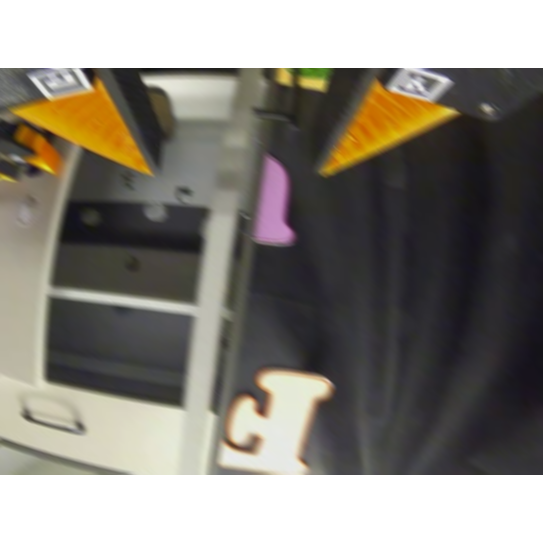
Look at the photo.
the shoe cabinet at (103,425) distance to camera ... 40 cm.
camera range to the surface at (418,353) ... 62 cm.
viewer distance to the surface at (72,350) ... 66 cm.
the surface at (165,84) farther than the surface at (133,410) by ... 11 cm.
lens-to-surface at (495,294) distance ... 43 cm.
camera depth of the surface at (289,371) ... 72 cm.
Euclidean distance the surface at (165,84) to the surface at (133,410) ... 62 cm.
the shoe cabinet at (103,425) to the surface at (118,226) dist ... 50 cm.
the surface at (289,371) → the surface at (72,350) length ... 50 cm.
